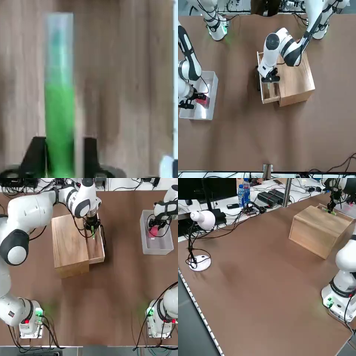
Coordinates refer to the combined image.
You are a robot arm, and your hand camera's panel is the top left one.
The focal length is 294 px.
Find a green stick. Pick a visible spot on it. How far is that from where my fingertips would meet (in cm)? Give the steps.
Where the fingertips would meet: at (65, 153), depth ≈ 15.6 cm
Green stick: at (59, 100), depth ≈ 13.9 cm
Ahead = object depth − fingertip depth = 13.9 − 15.6 = -1.7 cm
Right of the fingertips ≈ -0.2 cm
Down from the fingertips ≈ -3.1 cm
Distance = √(ahead² + right² + down²) = √((-1.7)² + (-0.2)² + (-3.1)²) = 3.5 cm
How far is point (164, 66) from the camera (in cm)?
15.4
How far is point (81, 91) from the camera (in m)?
0.207
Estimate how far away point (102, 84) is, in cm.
20.8
